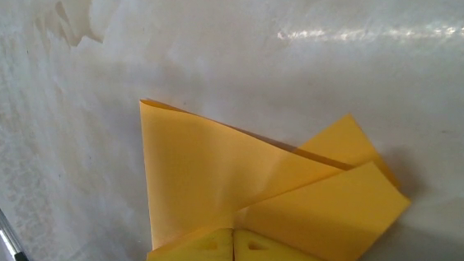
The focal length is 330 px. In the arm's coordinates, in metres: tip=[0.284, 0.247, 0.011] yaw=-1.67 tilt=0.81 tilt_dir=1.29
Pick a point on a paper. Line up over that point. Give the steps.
Paper: at (208, 170)
Spot straight below the gripper: (237, 242)
Error right in the picture ~ -0.010 m
Error up in the picture ~ 0.020 m
Picture right, in the arm's axes = (cos(yaw), sin(yaw)) = (cos(-1.67), sin(-1.67)) = (-0.099, -0.995)
Picture up, in the arm's axes = (-sin(yaw), cos(yaw)) = (0.995, -0.099)
Move = error right * picture right + error up * picture up = -0.010 * (-0.099, -0.995) + 0.020 * (0.995, -0.099) = (0.021, 0.008) m
New position = tip + move = (0.284, 0.247) + (0.021, 0.008) = (0.305, 0.255) m
Distance to move = sqrt(0.021**2 + 0.008**2) = 0.022 m
Lined up before the move (within 0.02 m)? 0.022 >= 0.02, so no
